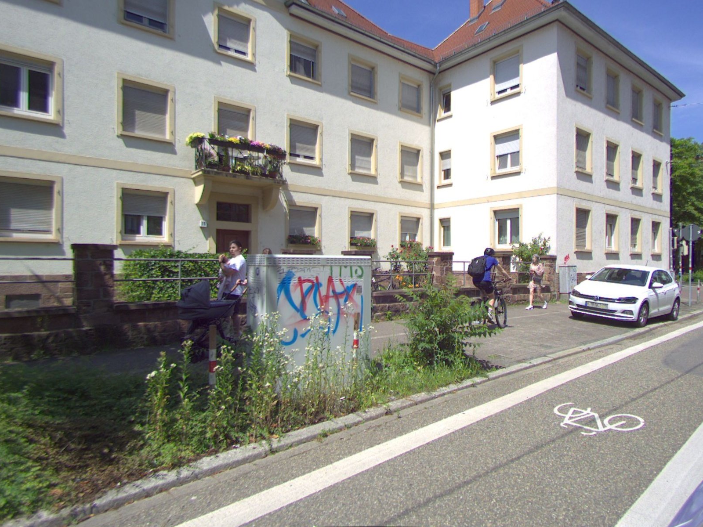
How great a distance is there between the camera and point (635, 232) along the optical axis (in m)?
20.0

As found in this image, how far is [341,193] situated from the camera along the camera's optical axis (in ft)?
55.9

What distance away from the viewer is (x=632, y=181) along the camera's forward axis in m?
19.4

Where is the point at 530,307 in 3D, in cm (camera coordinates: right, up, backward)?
(545, -129, -1308)

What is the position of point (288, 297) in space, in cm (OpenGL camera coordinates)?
(-67, -35, -469)

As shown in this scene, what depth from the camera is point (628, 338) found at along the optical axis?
891cm

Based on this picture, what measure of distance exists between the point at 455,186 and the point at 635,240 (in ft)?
30.3

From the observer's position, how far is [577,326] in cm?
971

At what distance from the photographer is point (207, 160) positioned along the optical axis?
13245 mm

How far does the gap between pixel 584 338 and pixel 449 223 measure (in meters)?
11.7

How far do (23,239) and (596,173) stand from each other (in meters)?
19.3

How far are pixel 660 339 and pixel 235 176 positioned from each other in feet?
38.3

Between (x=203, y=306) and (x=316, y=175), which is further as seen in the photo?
(x=316, y=175)

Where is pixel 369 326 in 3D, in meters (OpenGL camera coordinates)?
(0.39, -1.31, -9.47)

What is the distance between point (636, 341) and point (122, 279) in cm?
1025

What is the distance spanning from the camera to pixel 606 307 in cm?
1044

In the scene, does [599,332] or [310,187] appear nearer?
[599,332]

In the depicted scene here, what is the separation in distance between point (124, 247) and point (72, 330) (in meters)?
6.52

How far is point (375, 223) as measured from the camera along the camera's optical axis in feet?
59.3

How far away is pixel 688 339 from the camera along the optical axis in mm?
8368

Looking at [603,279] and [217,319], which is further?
[603,279]

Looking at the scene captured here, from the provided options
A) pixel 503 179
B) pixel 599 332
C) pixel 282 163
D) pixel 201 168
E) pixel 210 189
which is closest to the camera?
pixel 599 332

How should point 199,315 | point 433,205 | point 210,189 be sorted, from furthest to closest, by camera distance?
point 433,205 → point 210,189 → point 199,315
